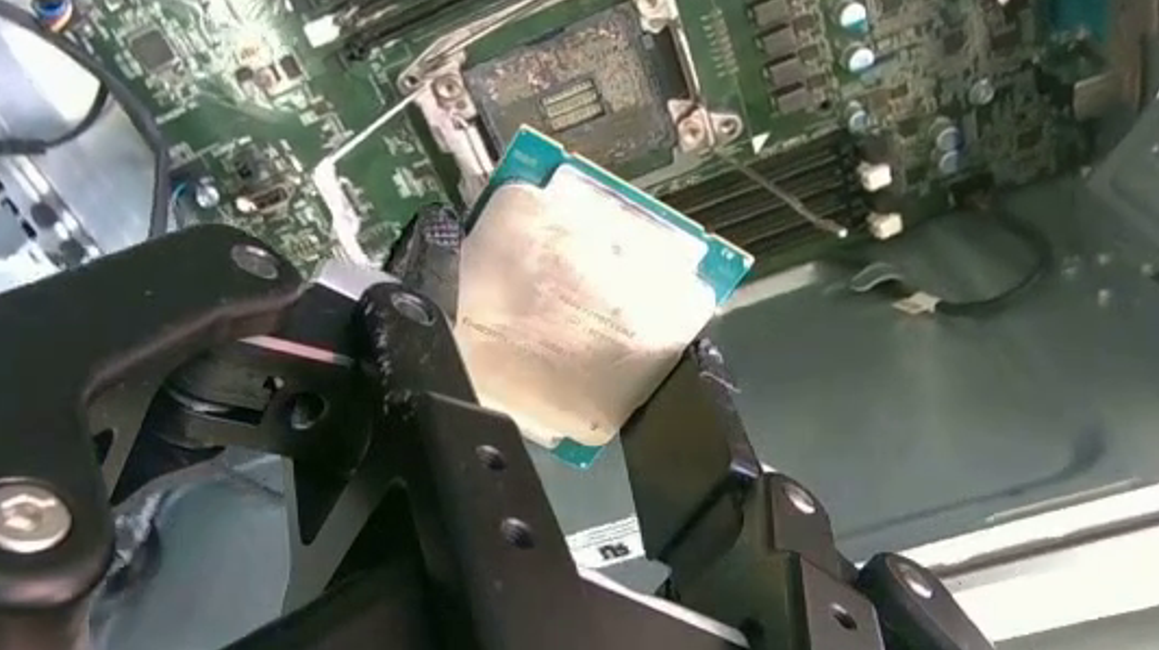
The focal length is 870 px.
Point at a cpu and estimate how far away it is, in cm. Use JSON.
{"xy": [590, 298], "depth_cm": 14.2}
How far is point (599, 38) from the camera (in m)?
0.277
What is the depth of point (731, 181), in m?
0.306
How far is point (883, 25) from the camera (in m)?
0.276
